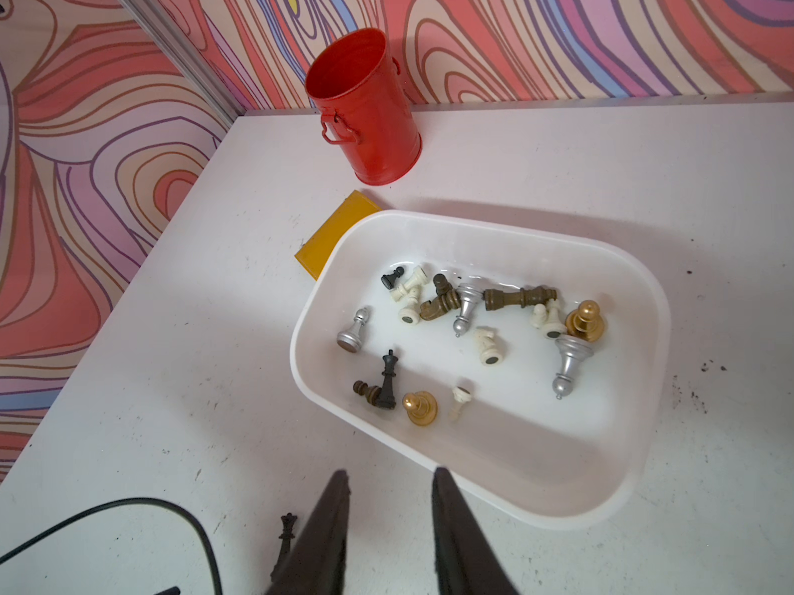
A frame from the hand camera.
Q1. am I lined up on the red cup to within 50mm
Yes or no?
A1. No.

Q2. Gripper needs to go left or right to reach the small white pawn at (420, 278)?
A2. Right.

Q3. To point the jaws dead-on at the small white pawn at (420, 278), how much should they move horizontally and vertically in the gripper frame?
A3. Right: 25mm and down: 45mm.

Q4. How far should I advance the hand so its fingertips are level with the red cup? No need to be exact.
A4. 307mm.

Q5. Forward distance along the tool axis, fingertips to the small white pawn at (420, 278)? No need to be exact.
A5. 240mm.

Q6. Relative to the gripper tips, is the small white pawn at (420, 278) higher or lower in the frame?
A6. Higher.

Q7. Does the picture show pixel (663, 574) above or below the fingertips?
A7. Below.

